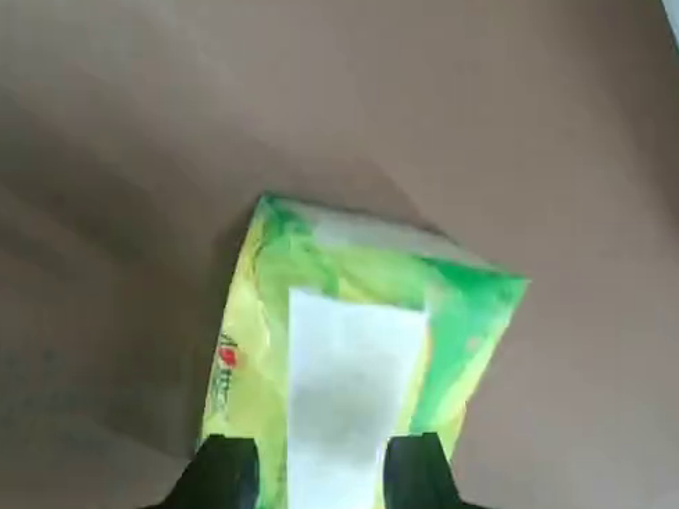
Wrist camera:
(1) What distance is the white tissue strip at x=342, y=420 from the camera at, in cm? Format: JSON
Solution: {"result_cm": 17.7}
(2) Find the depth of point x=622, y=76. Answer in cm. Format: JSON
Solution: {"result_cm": 26.6}
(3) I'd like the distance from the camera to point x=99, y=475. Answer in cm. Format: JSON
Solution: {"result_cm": 22.6}
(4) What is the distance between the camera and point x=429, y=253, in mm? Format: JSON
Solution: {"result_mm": 202}
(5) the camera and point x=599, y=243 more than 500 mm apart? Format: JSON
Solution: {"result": false}
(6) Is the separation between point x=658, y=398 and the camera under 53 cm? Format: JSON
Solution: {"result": true}
